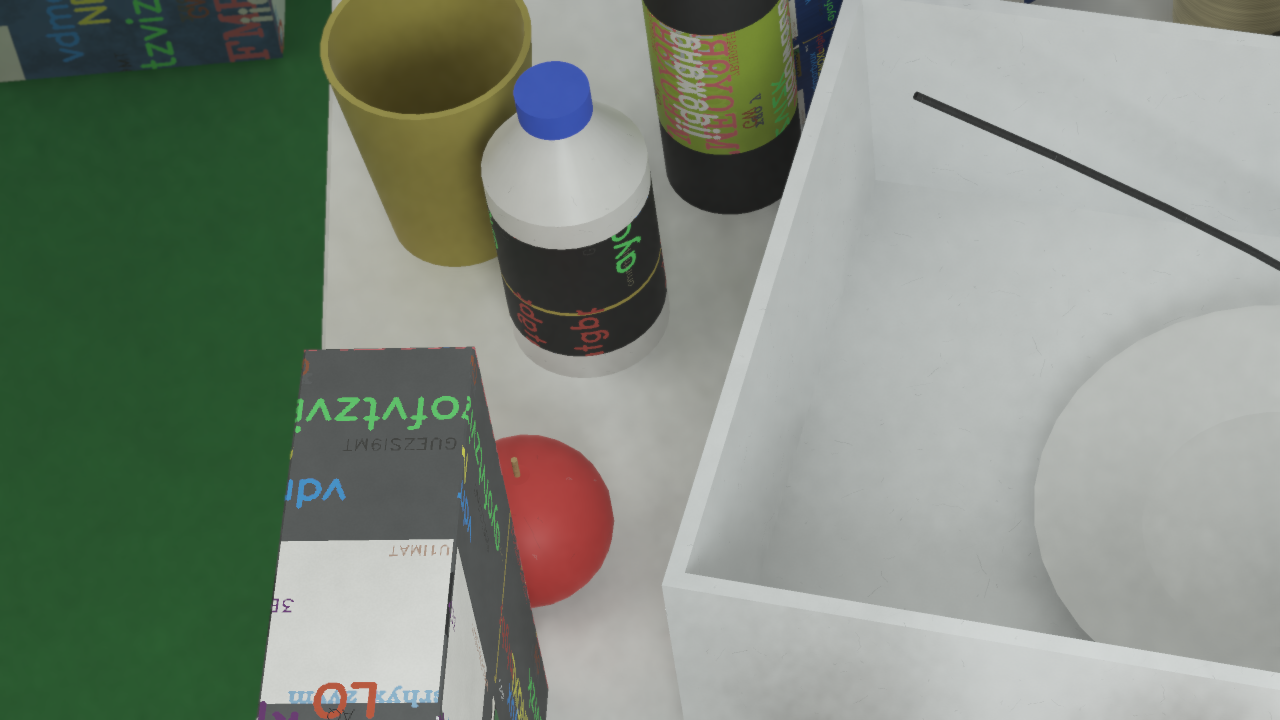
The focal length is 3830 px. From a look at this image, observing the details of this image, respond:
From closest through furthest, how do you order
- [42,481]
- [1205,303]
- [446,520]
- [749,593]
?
1. [446,520]
2. [749,593]
3. [1205,303]
4. [42,481]

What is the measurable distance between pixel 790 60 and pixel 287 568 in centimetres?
41.3

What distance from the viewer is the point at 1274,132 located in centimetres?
154.8

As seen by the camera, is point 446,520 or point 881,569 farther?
point 881,569

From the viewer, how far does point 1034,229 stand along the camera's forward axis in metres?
1.616

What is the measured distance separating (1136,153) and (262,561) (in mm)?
1157

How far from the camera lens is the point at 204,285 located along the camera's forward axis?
277.0 cm

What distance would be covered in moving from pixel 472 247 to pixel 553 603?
18.7cm

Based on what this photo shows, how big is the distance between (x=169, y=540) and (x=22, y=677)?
5.53 inches

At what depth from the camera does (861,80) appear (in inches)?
61.97

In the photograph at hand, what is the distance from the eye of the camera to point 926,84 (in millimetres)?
1581

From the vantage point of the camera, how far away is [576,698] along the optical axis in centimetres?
150.0

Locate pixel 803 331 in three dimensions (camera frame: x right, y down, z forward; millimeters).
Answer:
(66, -11, 1535)

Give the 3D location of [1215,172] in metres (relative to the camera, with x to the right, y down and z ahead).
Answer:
(0.237, -0.077, 1.578)

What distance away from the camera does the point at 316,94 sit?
2871mm

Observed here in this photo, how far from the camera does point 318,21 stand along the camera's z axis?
291.6cm

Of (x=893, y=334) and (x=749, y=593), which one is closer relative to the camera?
(x=749, y=593)

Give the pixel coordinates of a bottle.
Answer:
[575, 227]
